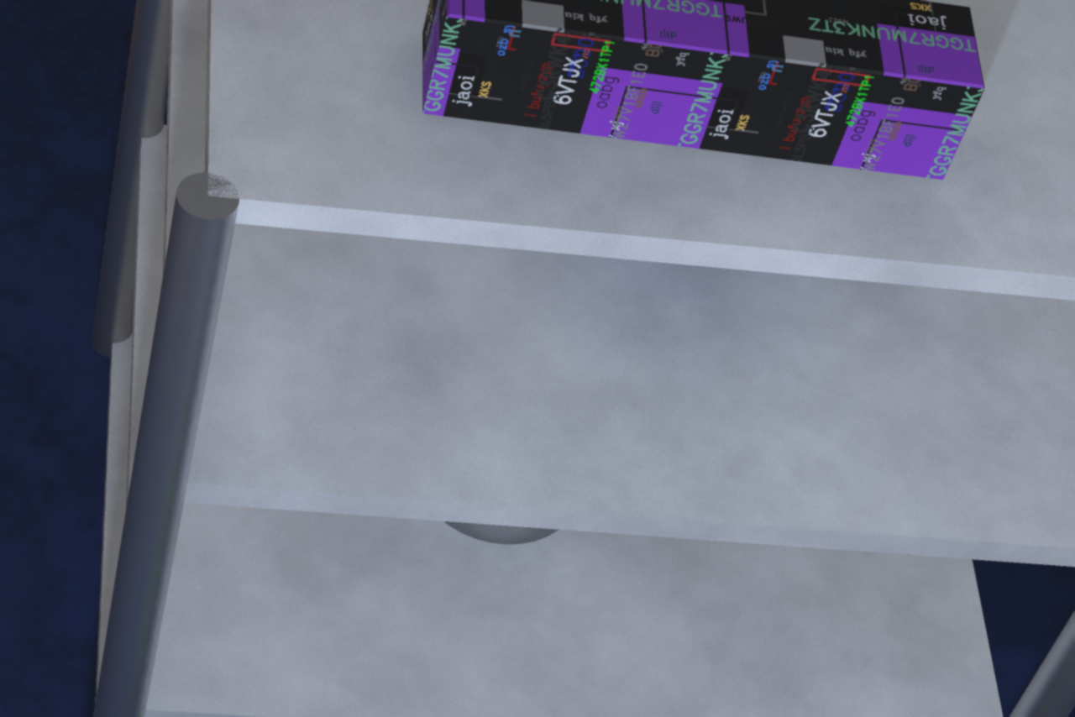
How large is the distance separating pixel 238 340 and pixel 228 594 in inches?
5.86

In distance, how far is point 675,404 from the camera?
1.053 m

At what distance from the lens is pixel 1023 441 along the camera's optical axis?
1077 millimetres

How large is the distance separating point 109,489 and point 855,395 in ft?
1.388

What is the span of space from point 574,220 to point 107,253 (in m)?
0.506

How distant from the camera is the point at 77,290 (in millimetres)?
1429

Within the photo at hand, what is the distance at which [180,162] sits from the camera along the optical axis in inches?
42.51

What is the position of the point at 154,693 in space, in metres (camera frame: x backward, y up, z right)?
(-1.099, -0.131, -0.150)

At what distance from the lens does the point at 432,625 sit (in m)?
1.147

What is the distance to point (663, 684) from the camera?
1.152 meters

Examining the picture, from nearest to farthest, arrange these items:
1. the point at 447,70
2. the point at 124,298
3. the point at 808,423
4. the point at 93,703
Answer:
the point at 447,70
the point at 808,423
the point at 93,703
the point at 124,298

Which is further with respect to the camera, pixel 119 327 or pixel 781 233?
pixel 119 327

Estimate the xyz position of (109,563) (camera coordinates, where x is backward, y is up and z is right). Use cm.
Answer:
(-131.3, -9.6, -20.0)

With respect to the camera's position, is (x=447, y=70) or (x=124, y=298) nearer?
(x=447, y=70)

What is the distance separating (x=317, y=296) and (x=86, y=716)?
0.313 meters

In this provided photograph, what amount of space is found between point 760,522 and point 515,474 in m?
0.092

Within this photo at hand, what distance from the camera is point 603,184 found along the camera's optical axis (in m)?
0.909

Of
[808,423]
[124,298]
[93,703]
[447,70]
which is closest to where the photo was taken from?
[447,70]

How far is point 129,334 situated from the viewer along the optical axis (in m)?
1.400

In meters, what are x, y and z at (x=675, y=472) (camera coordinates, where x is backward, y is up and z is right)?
(-1.032, -0.042, 0.051)

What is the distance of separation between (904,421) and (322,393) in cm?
22.4

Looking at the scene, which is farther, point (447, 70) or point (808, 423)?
point (808, 423)

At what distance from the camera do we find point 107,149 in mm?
1495
